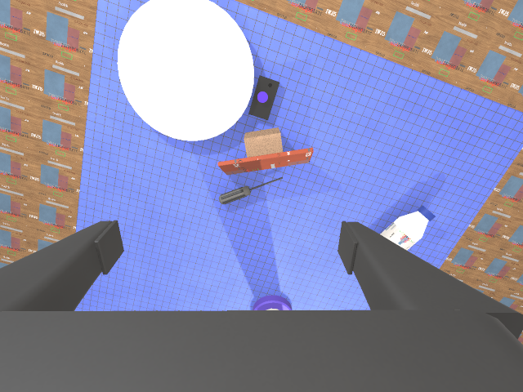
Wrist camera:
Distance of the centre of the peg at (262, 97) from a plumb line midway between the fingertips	36 mm
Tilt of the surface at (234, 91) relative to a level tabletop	27 deg
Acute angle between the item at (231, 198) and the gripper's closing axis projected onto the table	22 deg
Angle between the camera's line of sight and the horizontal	67 deg
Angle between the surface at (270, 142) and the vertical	90 deg
